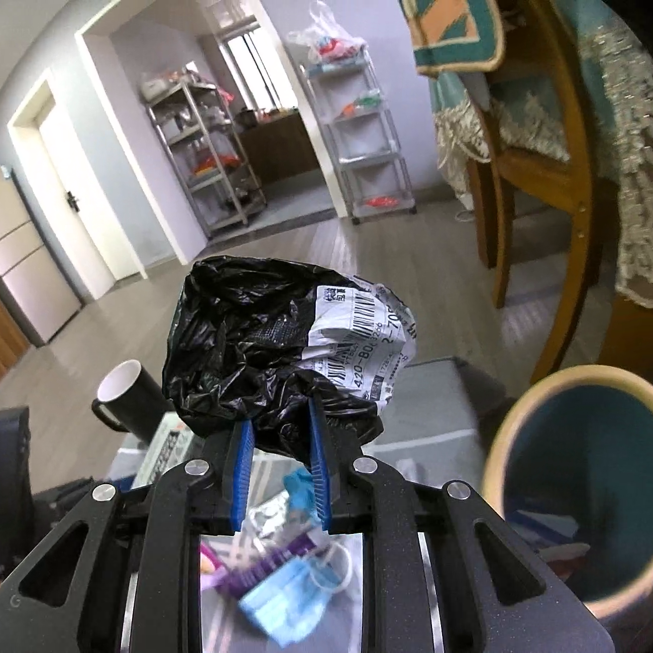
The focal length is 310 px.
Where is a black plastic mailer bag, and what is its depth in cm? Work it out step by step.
Pixel: (260, 332)
Edges: (264, 449), (312, 265)
Size in pixels = √((312 − 264)² + (449 − 265)²) = 190 px
Real size ≈ 7.8 cm
Depth = focal length × real size / size in pixels = 310 × 7.8 / 190 = 12.7 cm
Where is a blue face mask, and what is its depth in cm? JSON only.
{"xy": [280, 597], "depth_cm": 18.0}
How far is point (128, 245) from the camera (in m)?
2.078
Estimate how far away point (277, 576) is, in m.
0.193
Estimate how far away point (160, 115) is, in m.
1.783
